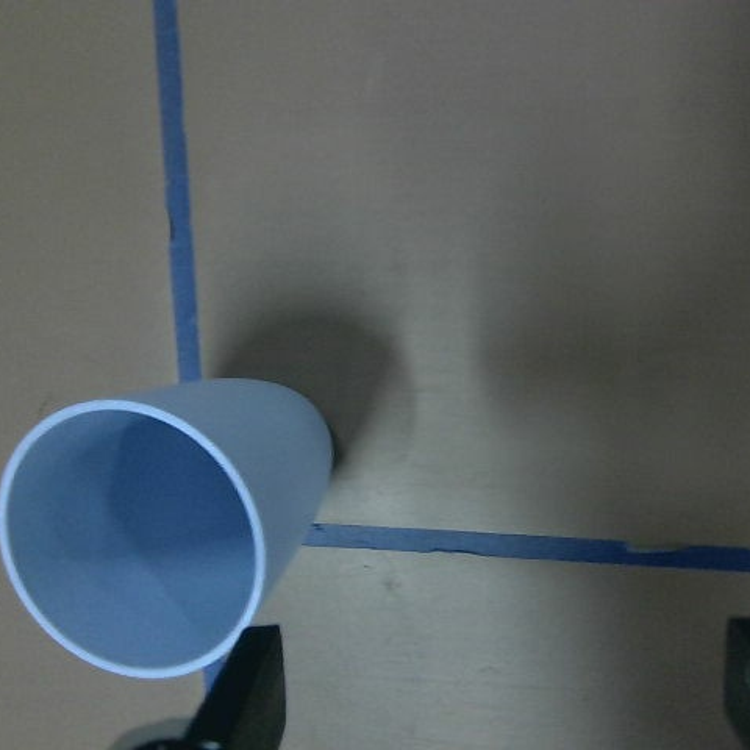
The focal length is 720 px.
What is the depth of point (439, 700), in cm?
30.3
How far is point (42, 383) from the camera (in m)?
0.30
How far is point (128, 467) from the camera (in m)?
0.25
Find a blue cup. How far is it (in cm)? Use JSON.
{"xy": [155, 508], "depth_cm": 26.3}
